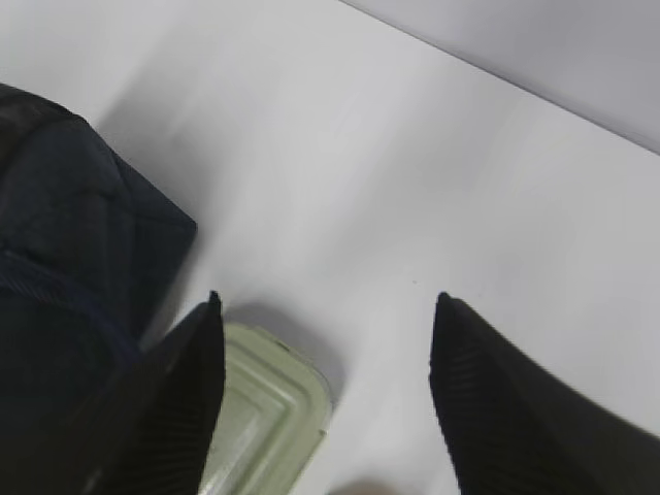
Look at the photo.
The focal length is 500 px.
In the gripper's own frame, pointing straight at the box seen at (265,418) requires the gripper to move down.
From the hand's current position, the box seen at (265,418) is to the left.
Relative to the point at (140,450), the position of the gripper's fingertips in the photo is higher.
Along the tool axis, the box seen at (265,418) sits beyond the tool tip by 0.14 m.
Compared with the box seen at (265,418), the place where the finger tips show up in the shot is higher.
